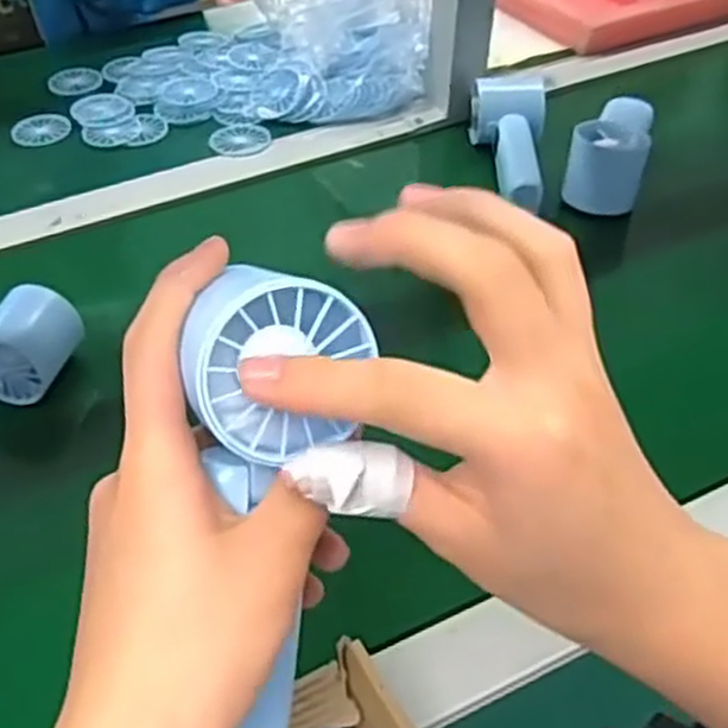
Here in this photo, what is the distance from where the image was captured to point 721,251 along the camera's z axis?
0.699m

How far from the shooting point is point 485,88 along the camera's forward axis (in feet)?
2.418

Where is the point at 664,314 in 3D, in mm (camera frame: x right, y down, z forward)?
(220, -39, 709)

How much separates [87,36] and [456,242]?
840 mm

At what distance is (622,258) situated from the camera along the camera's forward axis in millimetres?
718

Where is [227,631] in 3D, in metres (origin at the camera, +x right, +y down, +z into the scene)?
(-0.037, 0.070, 0.243)

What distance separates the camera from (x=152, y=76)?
83.2cm

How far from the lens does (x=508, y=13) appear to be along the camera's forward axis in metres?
0.923

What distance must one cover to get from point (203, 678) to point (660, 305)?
552 millimetres

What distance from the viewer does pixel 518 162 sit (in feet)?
2.250

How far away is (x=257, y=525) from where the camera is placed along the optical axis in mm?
253

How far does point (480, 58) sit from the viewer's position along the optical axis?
76.0cm

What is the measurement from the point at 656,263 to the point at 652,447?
5.46 inches

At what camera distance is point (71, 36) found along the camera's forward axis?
36.54 inches

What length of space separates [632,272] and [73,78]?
53.2 cm

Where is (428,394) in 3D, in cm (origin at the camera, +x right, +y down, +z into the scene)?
(1.5, 0.7, 24.2)
